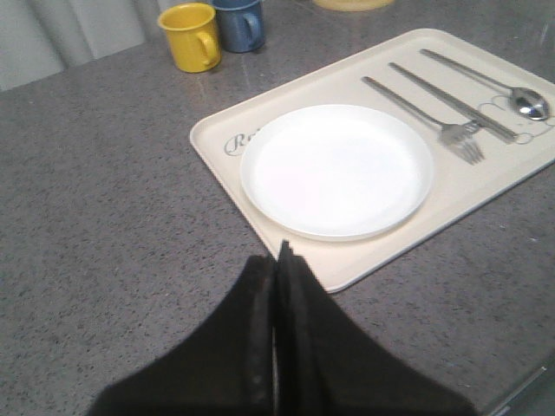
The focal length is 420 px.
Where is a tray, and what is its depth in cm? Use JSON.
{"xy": [463, 186], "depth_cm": 40.0}
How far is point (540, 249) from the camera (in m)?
0.349
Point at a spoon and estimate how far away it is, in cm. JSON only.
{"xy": [525, 100], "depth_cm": 46.6}
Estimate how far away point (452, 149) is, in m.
0.436
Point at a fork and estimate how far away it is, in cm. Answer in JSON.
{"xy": [455, 136], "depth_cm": 43.8}
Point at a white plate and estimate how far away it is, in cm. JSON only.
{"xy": [338, 172], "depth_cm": 42.3}
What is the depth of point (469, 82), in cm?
51.1
